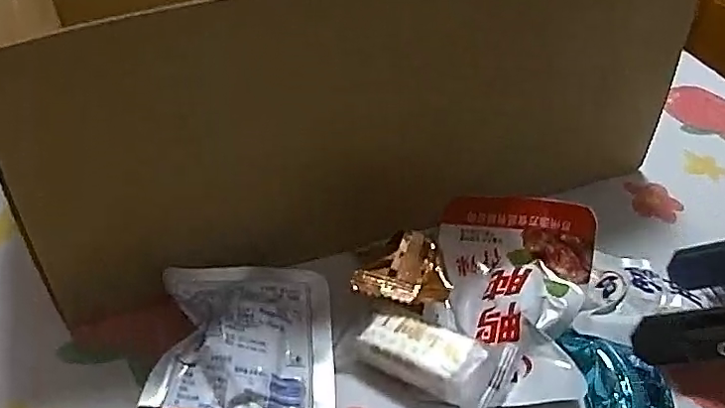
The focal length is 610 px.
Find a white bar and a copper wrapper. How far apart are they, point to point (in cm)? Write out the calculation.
White bar: pixel (421, 348), depth: about 20.4 cm
Copper wrapper: pixel (401, 269), depth: about 22.1 cm
Gap in the image plane: about 2.7 cm
Depth gap = 22.1 - 20.4 = 1.7 cm
Straight-line distance = sqrt(gap in the image plane^2 + depth gap^2) = sqrt(2.7^2 + 1.7^2) = 3.2 cm
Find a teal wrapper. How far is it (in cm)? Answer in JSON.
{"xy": [624, 403], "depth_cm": 19.2}
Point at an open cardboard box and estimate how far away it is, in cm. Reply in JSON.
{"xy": [331, 100], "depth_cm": 20.1}
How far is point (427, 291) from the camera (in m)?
0.22
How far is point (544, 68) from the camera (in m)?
0.23
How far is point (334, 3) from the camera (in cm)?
17.4
